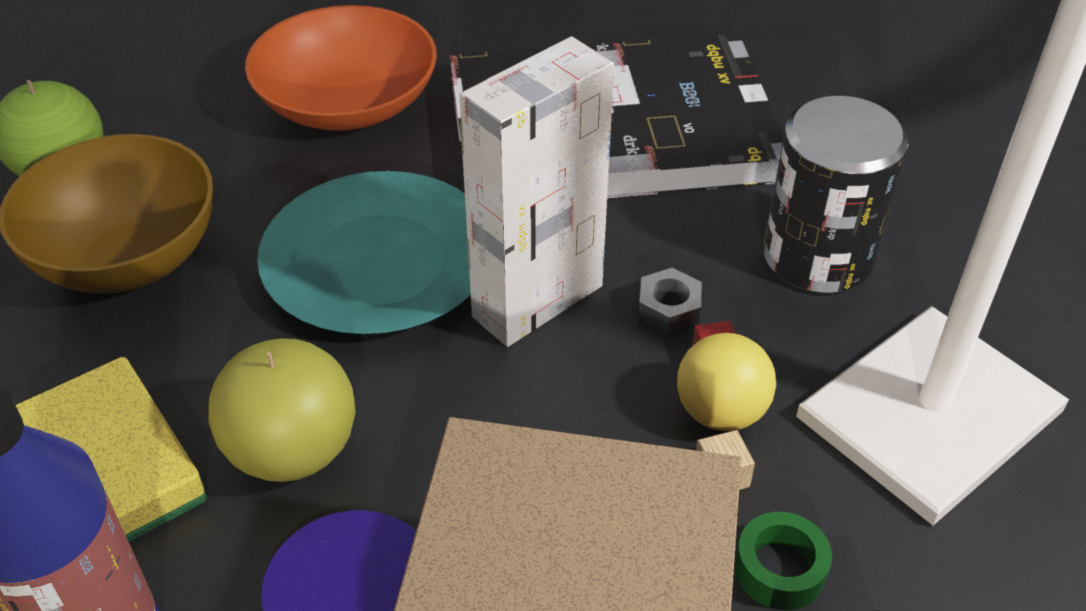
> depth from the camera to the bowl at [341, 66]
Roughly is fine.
Approx. 95cm.
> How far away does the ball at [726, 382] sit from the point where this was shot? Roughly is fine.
Approx. 67cm.
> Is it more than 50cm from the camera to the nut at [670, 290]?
Yes.
